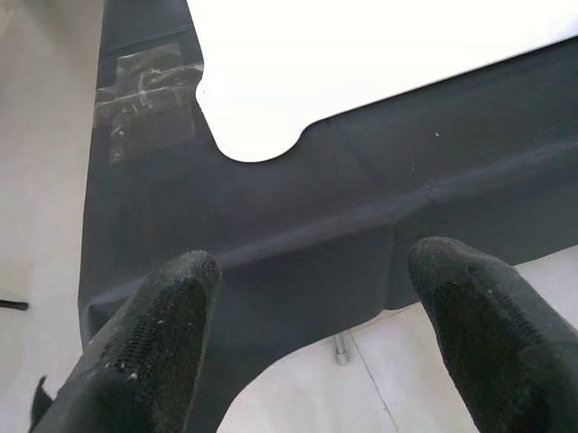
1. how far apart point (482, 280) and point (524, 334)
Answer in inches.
0.5 in
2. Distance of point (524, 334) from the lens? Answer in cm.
6.1 cm
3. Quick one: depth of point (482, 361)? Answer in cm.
6.9 cm
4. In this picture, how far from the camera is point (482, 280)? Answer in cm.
7.1 cm
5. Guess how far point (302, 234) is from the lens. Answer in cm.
20.0 cm
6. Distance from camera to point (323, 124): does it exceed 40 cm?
nope
